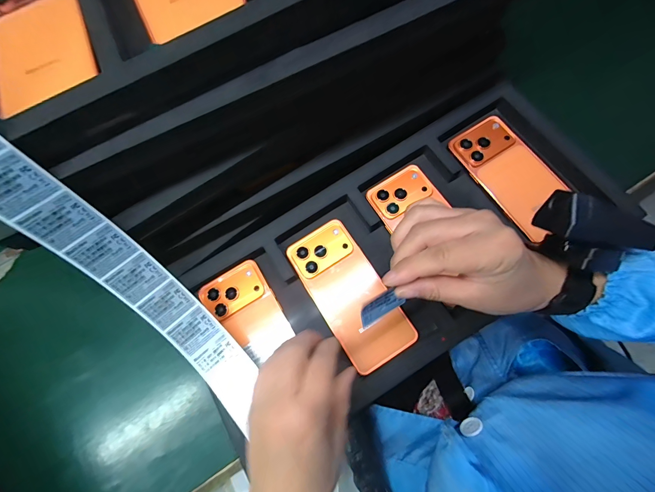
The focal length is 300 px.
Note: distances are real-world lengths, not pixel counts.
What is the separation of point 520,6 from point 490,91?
264mm

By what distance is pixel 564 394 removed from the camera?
247 mm

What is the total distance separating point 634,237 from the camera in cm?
19.6

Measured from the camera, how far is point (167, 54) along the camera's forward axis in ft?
0.67

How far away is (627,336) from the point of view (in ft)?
0.69

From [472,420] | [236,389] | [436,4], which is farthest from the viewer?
[236,389]

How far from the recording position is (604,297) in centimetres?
20.9

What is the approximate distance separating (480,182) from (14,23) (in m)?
0.46

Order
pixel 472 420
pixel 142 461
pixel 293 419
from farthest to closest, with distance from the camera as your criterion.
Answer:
pixel 142 461
pixel 472 420
pixel 293 419

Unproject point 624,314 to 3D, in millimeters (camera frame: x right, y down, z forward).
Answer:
(212, 48, 212)

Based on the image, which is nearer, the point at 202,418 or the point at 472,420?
the point at 472,420

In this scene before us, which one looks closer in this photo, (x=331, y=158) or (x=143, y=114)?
(x=143, y=114)

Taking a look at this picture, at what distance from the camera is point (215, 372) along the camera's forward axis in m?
0.30

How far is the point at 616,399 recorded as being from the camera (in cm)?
22.1

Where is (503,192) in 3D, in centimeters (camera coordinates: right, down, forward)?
(20.4, -6.3, 34.2)

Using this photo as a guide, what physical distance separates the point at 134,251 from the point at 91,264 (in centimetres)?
3.2

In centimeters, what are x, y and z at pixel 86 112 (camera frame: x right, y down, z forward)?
(-16.2, -9.0, 19.9)

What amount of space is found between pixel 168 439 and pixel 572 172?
539 mm

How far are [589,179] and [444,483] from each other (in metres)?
0.34

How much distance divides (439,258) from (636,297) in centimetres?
15.1

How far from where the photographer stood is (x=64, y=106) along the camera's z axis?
0.20m

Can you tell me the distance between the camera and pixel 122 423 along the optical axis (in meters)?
0.34

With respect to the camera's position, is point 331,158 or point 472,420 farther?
point 331,158
